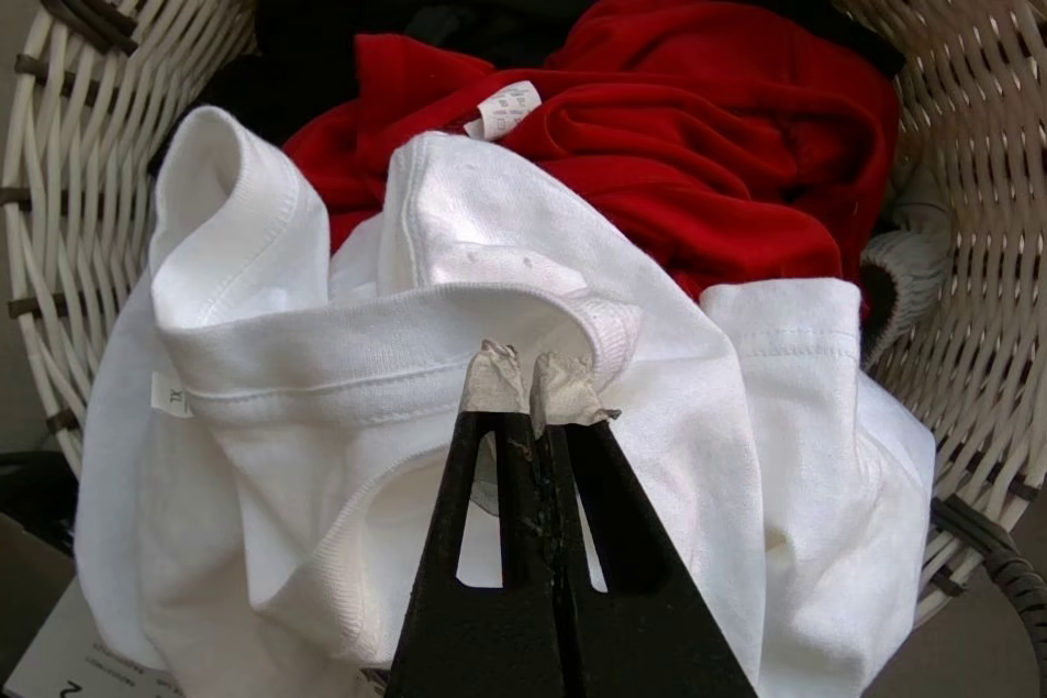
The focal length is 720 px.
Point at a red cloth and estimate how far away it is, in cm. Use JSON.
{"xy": [713, 119], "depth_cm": 24.3}
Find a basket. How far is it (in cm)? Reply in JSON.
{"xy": [1006, 128], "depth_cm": 25.1}
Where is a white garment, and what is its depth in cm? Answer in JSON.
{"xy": [269, 525], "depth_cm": 18.0}
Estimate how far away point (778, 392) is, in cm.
20.0
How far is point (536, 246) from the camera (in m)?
0.185
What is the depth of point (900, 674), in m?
0.672
